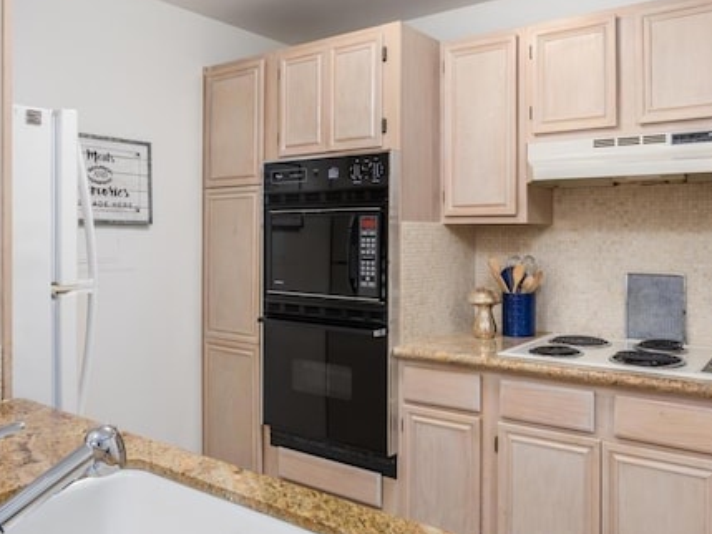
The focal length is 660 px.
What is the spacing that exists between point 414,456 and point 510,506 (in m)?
0.43

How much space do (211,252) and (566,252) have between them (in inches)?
67.0

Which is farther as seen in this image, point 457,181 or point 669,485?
point 457,181

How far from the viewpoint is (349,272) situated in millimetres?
2708

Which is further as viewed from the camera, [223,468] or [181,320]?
[181,320]

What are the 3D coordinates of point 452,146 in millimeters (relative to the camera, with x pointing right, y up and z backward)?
(409, 509, -2773)

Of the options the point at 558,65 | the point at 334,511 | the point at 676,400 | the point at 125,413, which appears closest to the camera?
the point at 334,511

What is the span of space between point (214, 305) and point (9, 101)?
1737 millimetres

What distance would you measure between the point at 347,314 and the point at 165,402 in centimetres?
110

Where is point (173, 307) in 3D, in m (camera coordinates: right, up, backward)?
(-0.88, -0.20, -3.24)

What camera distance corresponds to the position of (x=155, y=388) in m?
3.16

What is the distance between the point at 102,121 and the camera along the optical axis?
294 centimetres

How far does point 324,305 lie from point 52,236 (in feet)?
3.62

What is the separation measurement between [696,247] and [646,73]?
0.72 meters

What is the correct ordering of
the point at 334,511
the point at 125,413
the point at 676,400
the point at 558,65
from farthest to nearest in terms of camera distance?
the point at 125,413 → the point at 558,65 → the point at 676,400 → the point at 334,511

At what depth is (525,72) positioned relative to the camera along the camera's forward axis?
259 centimetres

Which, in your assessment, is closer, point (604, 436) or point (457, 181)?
point (604, 436)

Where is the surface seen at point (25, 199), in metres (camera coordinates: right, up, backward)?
(-0.98, 0.20, -2.01)

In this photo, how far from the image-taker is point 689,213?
8.32ft

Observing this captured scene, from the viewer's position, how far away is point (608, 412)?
210 cm

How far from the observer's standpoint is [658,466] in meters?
2.00

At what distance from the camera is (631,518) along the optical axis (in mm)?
2059

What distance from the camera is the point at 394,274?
262 cm
